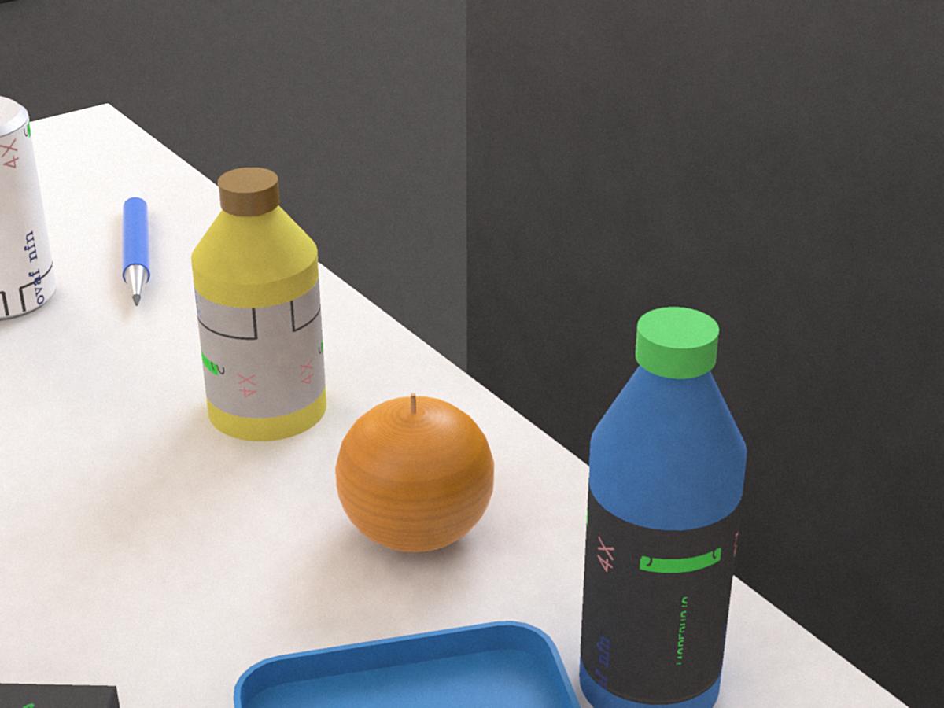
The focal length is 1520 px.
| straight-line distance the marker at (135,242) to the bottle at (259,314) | 23.1 cm |
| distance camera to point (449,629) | 65.7 cm |
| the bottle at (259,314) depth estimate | 76.7 cm |
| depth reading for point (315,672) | 65.0 cm |
